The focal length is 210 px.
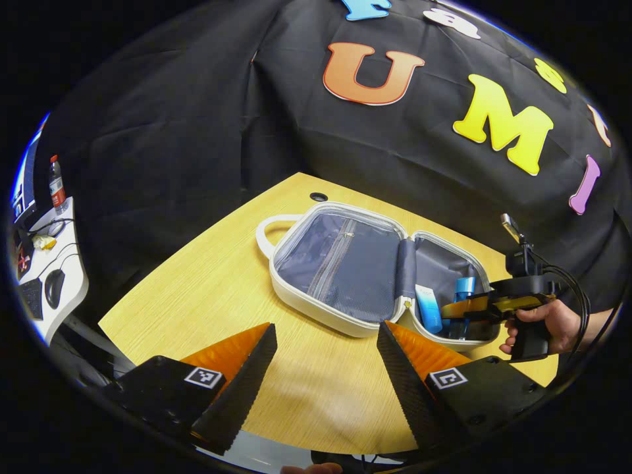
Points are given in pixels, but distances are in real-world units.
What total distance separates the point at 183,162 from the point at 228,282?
1.771 feet

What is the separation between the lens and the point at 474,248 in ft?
1.81

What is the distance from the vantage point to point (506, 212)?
0.48 meters

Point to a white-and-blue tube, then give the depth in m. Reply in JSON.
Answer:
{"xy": [428, 308], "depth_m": 0.304}

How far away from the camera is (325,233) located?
375 mm

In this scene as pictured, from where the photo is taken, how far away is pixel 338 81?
0.46 m

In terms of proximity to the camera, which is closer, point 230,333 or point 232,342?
point 232,342

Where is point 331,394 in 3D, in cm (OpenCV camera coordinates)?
(1.4, 22.1, 18.8)

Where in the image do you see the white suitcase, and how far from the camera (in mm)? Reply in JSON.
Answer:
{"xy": [334, 309], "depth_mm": 237}

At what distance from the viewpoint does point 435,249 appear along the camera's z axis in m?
0.42

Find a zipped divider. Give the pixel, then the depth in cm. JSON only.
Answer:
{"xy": [334, 263], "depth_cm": 31.9}

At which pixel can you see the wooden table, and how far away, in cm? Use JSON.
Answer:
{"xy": [209, 290], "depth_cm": 27.5}

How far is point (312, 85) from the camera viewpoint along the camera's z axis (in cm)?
48.4

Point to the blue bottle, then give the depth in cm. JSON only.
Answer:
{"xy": [462, 293], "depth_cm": 28.2}

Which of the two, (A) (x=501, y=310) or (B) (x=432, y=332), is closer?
(A) (x=501, y=310)

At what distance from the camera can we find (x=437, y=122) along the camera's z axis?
0.43 m

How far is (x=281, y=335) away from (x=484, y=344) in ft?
1.08

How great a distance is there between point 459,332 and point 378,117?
627mm

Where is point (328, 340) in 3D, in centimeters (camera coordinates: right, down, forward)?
(1.4, 16.2, 25.4)

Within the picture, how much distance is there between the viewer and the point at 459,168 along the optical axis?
0.48 metres

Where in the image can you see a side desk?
(41, 272)

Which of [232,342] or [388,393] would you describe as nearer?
[232,342]

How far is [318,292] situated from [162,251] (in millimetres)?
796
